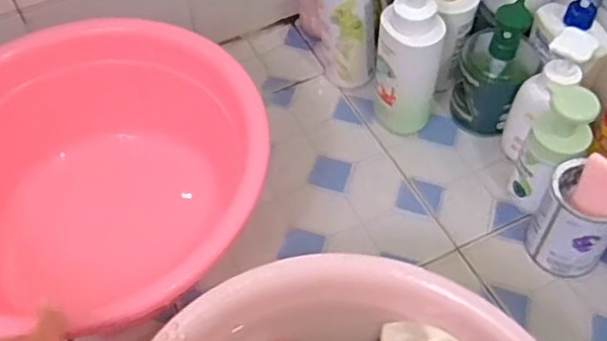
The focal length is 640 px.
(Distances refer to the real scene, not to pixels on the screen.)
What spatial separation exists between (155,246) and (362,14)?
360mm

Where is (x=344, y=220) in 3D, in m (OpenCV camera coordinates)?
(0.044, 0.055, 0.731)

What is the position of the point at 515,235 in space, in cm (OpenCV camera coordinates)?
(22.3, 6.7, 70.1)

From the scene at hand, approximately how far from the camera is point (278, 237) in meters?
0.719

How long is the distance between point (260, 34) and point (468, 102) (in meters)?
0.308

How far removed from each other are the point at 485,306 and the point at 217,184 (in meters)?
0.326

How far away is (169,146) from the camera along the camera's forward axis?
28.18 inches

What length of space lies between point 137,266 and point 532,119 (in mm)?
468

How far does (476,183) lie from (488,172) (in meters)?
0.023

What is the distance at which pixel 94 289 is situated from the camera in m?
0.723

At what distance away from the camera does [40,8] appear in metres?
0.712

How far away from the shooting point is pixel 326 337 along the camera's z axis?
0.594 meters

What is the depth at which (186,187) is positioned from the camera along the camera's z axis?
2.381 ft

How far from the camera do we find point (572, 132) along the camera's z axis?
640mm

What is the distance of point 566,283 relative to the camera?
0.666 meters

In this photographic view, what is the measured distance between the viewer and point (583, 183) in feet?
2.087

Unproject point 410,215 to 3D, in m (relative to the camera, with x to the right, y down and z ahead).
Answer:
(0.118, 0.049, 0.730)
